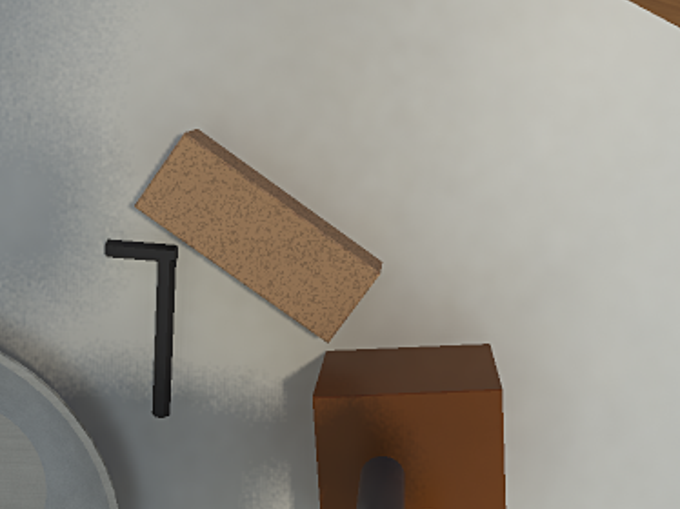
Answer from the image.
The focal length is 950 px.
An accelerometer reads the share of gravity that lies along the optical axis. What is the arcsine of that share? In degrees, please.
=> 78
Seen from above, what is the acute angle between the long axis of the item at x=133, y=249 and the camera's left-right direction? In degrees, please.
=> 86
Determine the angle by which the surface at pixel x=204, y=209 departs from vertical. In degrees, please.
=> 90
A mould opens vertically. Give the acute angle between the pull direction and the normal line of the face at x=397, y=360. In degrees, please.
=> 90
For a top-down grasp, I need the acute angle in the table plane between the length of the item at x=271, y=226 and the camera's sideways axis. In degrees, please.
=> 36
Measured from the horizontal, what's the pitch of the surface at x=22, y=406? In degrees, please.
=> 39
